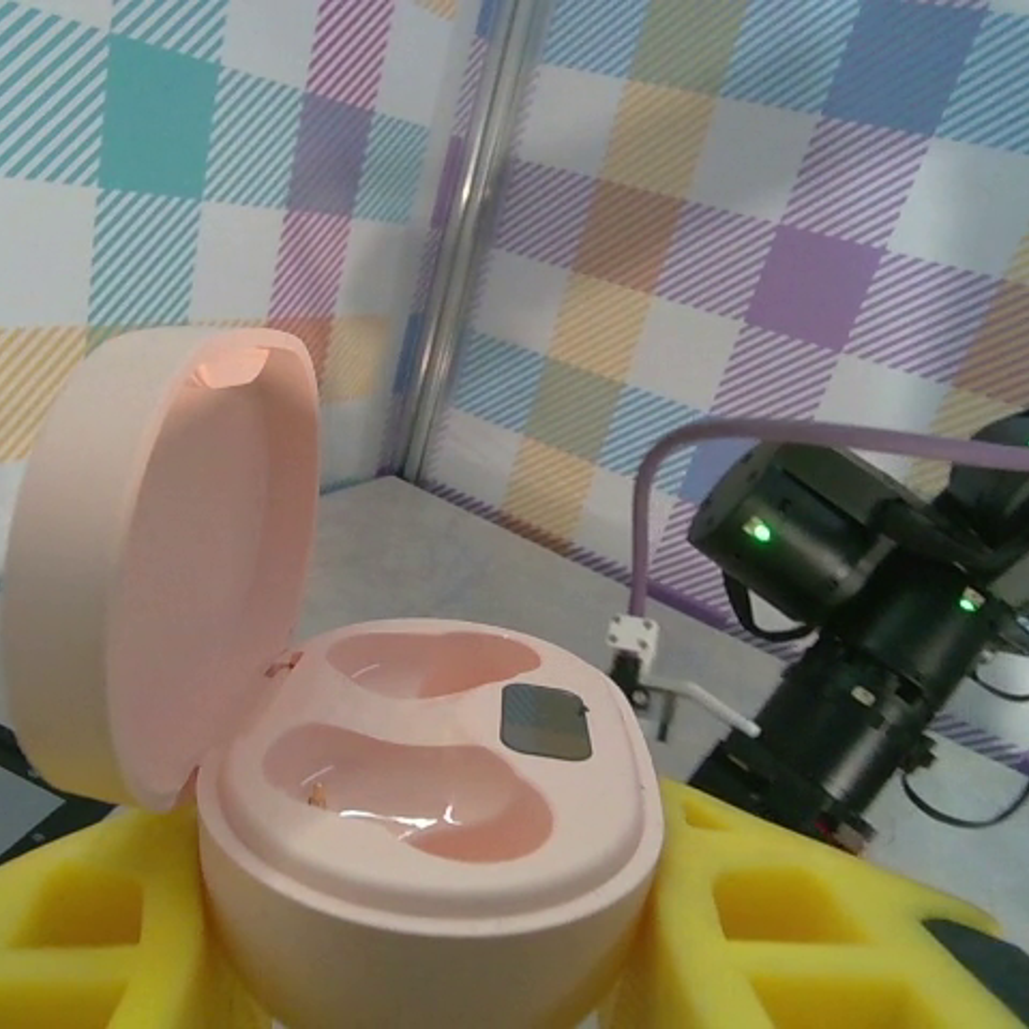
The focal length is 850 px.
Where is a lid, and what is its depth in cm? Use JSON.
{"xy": [206, 605], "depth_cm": 8.3}
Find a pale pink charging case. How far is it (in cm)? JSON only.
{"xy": [410, 873], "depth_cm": 5.6}
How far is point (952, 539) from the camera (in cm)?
32.2
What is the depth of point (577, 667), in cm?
9.4
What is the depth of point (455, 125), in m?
0.81
